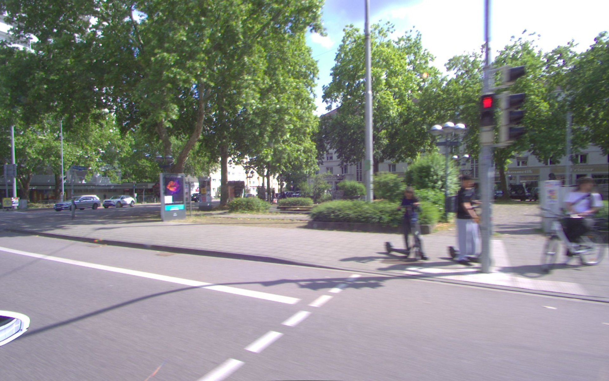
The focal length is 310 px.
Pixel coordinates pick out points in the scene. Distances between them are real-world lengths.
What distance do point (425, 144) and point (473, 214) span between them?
38545 mm

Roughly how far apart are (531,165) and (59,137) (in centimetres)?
7440

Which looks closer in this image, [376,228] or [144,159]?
[376,228]

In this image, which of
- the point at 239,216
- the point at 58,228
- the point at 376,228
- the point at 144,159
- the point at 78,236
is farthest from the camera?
the point at 144,159

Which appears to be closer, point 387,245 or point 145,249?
point 387,245

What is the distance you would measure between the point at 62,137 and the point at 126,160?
1977 cm

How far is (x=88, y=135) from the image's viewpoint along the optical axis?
45479 millimetres

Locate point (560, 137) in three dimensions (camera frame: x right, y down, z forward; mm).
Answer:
(23228, -5156, 28287)

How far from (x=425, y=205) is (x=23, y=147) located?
4665cm

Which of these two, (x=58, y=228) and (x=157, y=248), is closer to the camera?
(x=157, y=248)

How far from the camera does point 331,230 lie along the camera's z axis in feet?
38.4

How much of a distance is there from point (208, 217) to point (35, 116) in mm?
15158

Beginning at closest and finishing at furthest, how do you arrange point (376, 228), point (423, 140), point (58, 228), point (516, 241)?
point (516, 241)
point (376, 228)
point (58, 228)
point (423, 140)

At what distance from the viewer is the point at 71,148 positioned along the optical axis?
42.6 meters

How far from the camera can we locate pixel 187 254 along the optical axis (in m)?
8.65

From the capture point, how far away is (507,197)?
124ft

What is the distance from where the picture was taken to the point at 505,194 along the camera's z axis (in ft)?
124

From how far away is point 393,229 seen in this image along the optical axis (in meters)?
10.7

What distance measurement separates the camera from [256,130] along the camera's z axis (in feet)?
61.8

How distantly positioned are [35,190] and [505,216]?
7304 centimetres

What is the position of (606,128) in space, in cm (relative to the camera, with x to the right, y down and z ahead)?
(3827, -831, 3955)

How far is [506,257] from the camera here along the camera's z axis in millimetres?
7011

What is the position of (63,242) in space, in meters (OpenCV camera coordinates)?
(-8.68, 1.58, 11.21)
